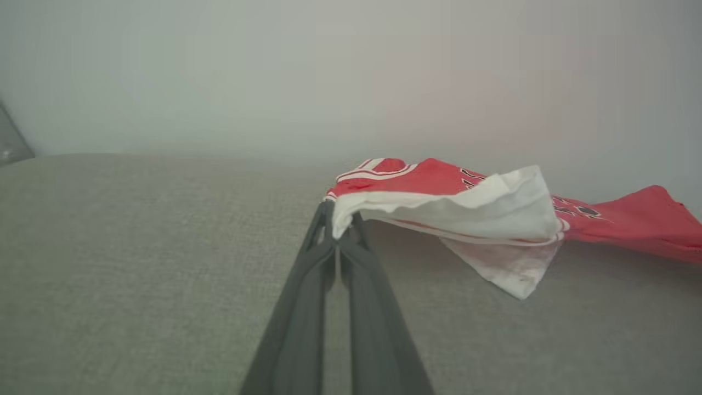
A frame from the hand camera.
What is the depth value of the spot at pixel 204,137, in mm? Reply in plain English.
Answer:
I'd estimate 446 millimetres.
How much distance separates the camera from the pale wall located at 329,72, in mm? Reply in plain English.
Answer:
It's about 373 millimetres away.
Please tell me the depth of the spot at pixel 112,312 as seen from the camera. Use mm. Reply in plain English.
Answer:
Around 154 millimetres.
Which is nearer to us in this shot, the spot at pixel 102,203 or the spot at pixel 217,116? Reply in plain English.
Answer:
The spot at pixel 102,203 is the nearer one.
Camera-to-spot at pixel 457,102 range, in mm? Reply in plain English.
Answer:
That's 391 millimetres.
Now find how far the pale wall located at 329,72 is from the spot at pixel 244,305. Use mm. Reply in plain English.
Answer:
Estimated: 313 millimetres.
